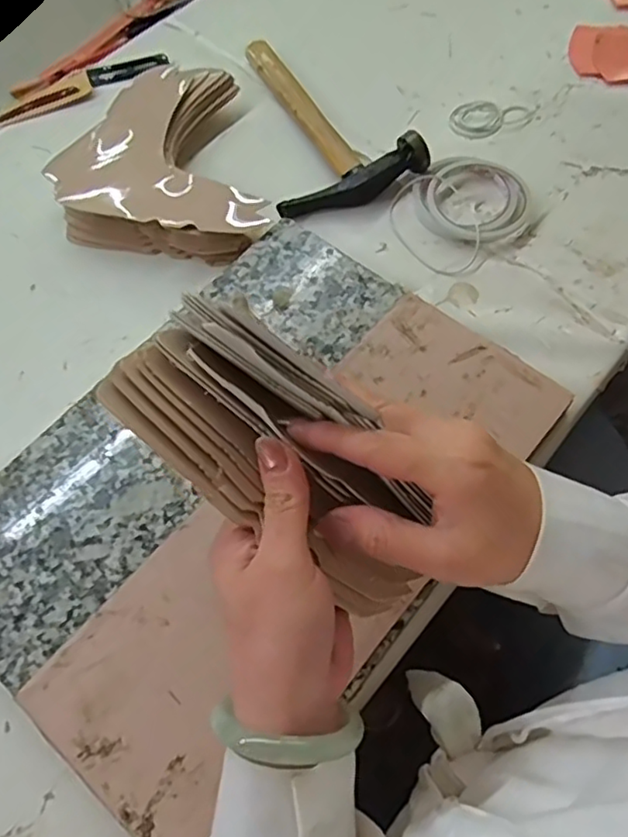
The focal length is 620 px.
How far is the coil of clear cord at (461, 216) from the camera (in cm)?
53.7
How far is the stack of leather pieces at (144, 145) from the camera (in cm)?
54.9
